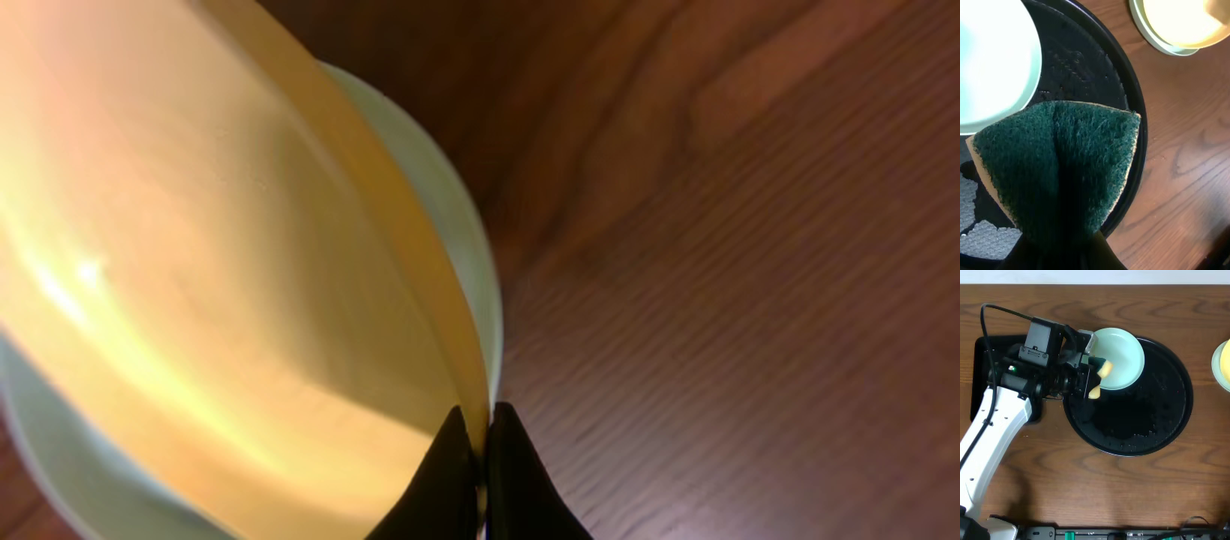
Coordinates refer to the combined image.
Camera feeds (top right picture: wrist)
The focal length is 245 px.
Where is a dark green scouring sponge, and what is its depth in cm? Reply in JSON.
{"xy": [1059, 161], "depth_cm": 8.2}
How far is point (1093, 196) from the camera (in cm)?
7.5
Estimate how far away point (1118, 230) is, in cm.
34.8
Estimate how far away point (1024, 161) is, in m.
0.079
